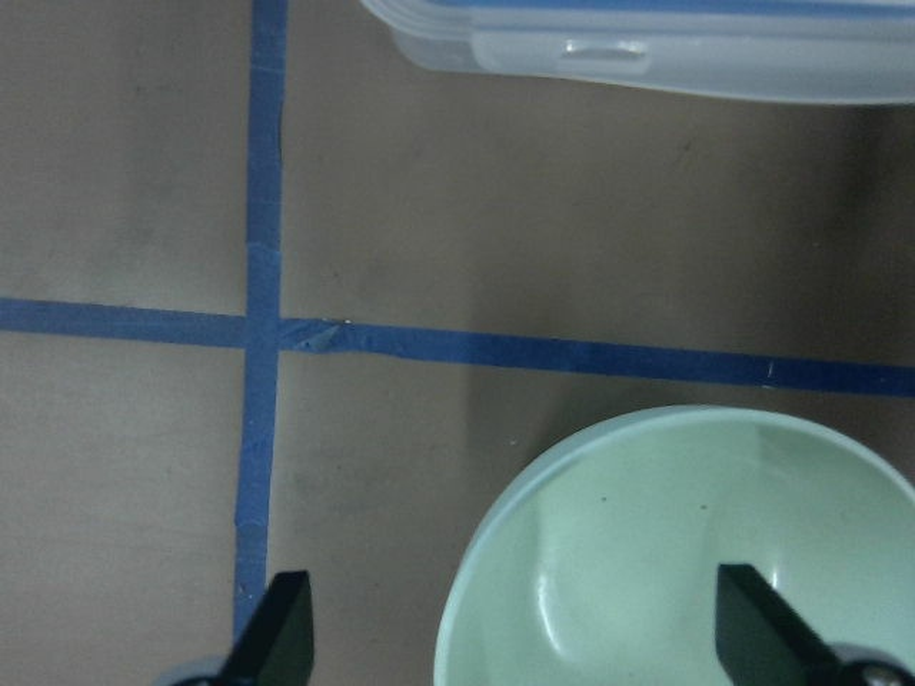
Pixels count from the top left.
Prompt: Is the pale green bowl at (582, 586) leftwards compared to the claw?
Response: no

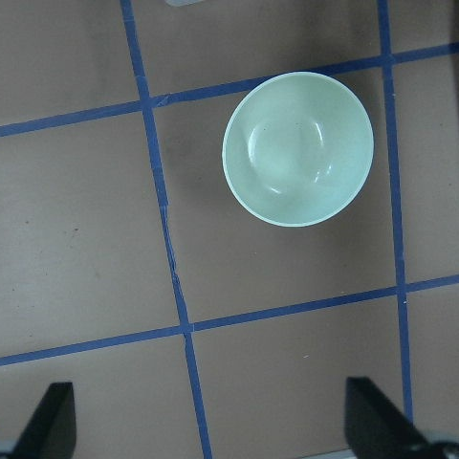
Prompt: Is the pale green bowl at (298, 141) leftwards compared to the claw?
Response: no

